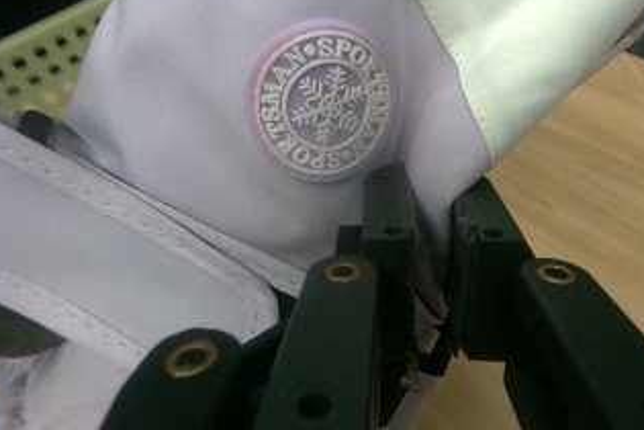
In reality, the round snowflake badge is 29 millimeters wide.
